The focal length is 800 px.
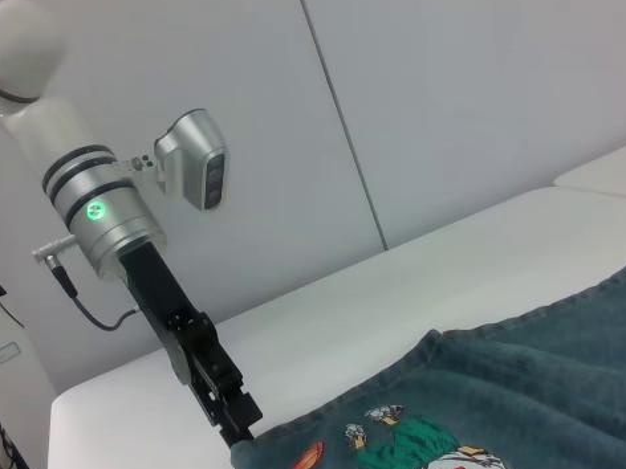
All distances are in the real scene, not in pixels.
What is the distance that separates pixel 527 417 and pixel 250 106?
1.621 ft

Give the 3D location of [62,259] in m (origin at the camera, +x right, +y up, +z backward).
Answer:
(-0.262, -0.026, -0.833)

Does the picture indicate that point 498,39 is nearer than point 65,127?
No

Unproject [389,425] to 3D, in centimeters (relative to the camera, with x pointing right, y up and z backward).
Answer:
(4.9, -12.4, -52.1)

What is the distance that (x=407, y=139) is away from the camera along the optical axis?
0.91 m

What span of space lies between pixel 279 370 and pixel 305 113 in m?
0.31

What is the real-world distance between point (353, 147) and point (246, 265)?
17.8 centimetres

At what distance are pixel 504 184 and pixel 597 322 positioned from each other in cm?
40.8

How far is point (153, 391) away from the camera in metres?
0.74

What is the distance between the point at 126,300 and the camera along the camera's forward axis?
2.820 feet

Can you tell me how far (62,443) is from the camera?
2.289 ft

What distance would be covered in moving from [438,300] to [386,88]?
287 mm

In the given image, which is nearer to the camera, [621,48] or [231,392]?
[231,392]

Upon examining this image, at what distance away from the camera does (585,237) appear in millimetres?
732

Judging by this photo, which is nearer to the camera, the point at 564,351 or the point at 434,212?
the point at 564,351

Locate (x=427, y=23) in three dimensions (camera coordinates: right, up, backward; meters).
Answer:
(0.125, 0.232, -0.893)

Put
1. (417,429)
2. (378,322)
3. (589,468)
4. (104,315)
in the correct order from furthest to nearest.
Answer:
(104,315) > (378,322) > (417,429) > (589,468)

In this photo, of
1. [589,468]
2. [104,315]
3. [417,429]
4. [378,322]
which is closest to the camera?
[589,468]

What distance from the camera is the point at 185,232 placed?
860 mm

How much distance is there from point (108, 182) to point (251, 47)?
0.36 metres

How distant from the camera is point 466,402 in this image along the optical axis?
20.24 inches

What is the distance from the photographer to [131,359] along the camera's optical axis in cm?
87.1

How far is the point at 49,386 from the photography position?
2.839 feet
